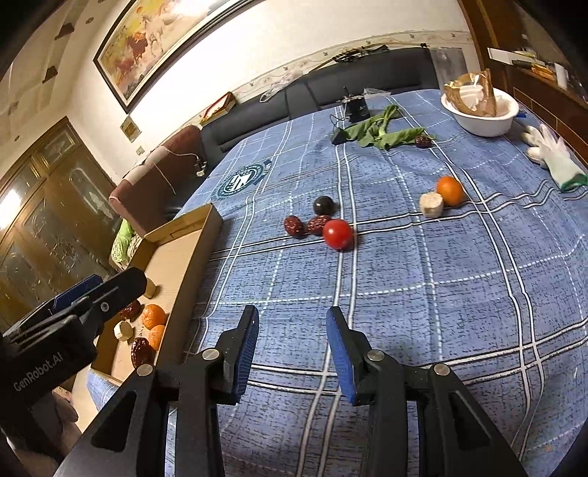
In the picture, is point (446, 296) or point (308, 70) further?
point (308, 70)

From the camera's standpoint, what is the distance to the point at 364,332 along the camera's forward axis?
0.525 ft

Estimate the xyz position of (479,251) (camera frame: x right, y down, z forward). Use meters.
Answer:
(0.168, -0.001, 0.149)

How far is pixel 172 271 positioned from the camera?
339 millimetres

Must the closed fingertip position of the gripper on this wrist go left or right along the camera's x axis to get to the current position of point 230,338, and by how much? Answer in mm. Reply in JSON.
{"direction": "left", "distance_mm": 27}

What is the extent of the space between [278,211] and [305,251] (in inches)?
3.97

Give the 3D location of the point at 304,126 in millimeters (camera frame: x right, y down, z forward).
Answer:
(40, -359, 566)

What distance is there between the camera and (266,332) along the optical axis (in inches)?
7.84

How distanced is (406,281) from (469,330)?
0.070 metres

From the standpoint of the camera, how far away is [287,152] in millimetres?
474

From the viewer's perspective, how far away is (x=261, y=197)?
0.357 metres

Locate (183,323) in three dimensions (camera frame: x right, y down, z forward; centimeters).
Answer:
(-12.6, 8.3, 23.5)

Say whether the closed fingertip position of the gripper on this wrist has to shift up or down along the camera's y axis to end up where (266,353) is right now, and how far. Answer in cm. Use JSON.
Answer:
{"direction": "down", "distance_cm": 5.3}

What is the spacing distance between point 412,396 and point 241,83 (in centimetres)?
190.2

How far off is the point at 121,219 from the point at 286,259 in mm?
3788

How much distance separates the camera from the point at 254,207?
14.09 inches

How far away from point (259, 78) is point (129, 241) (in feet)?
6.540

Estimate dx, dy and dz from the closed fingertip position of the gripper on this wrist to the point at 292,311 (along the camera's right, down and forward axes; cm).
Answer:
(0.1, 1.7, 7.4)

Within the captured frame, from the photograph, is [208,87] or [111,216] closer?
[208,87]

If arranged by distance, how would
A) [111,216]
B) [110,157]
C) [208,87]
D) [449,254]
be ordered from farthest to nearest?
[111,216] > [110,157] > [208,87] > [449,254]

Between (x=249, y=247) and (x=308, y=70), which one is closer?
(x=249, y=247)

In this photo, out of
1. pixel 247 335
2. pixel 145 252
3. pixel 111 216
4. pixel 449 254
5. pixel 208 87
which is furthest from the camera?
pixel 111 216

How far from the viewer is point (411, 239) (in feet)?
0.634

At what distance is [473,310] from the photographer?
0.408 ft

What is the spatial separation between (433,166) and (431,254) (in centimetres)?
14.3

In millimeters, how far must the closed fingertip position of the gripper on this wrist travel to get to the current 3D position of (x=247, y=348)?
45

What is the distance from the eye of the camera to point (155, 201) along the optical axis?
4.669 feet
